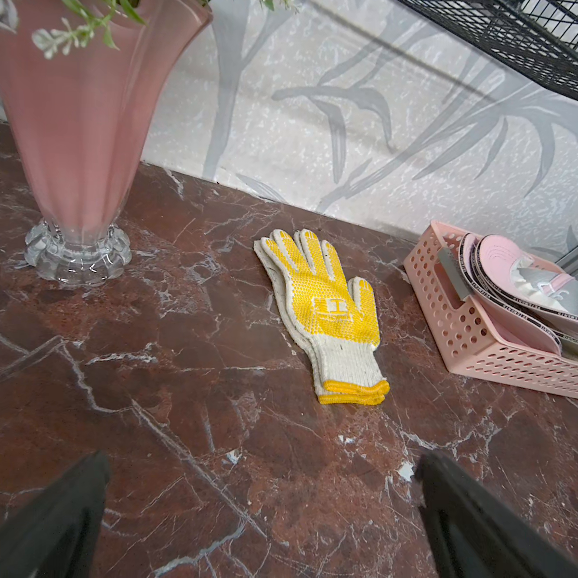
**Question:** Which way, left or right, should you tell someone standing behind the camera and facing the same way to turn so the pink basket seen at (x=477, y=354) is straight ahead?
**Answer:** right

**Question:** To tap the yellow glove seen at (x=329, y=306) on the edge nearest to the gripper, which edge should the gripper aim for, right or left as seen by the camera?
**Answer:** left

